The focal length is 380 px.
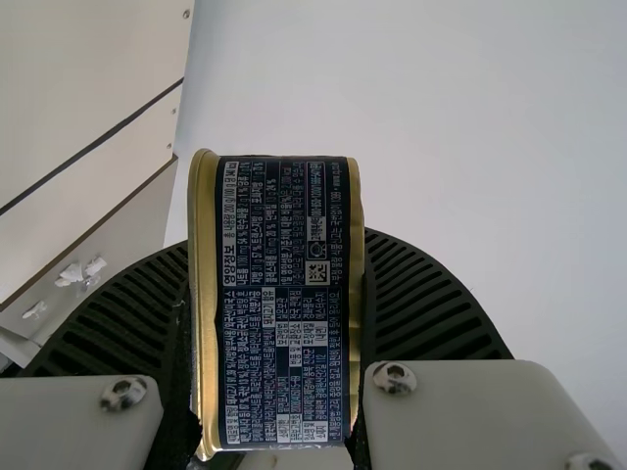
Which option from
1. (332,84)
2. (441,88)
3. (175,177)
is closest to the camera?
(441,88)

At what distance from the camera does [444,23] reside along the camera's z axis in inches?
19.43

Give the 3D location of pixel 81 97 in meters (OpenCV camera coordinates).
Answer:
(-0.332, -0.189, 0.541)

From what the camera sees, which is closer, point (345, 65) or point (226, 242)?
point (226, 242)

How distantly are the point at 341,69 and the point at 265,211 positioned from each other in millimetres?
570

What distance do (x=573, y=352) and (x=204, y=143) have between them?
959 millimetres

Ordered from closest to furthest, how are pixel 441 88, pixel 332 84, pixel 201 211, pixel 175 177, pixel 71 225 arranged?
pixel 201 211 < pixel 441 88 < pixel 332 84 < pixel 71 225 < pixel 175 177

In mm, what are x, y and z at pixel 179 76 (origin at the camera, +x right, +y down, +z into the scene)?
(-256, -292, 727)

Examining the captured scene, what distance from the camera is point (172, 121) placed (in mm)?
838

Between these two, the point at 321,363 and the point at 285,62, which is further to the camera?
the point at 285,62

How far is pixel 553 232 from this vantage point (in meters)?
0.657

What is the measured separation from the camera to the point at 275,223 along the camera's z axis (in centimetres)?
10.4

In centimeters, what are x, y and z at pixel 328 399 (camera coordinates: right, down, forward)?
(0.4, 4.8, 10.7)

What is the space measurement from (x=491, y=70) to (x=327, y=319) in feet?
1.733

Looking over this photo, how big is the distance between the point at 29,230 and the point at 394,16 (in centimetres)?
70.0

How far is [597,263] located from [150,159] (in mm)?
930

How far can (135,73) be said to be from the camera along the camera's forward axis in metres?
0.607

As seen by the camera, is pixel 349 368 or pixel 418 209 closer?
pixel 349 368

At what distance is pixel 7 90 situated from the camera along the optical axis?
432mm

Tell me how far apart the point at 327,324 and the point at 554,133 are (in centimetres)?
57.6

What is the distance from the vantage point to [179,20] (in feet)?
1.974

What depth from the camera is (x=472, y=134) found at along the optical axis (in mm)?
588

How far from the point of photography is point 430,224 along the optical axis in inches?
29.34
